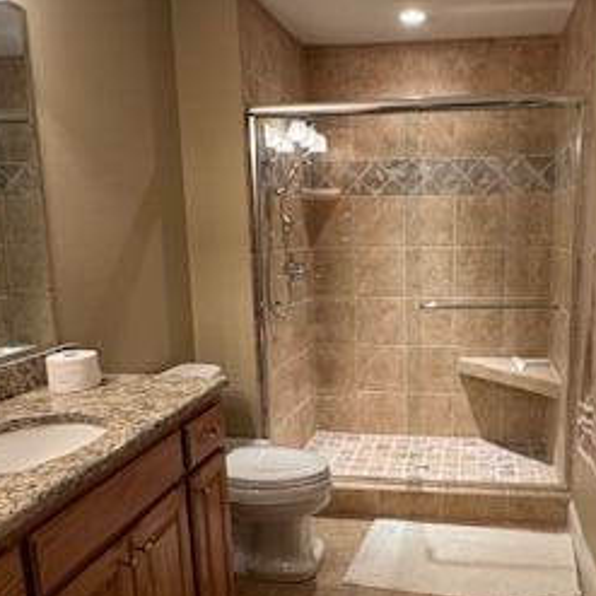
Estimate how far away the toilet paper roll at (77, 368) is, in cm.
180.4
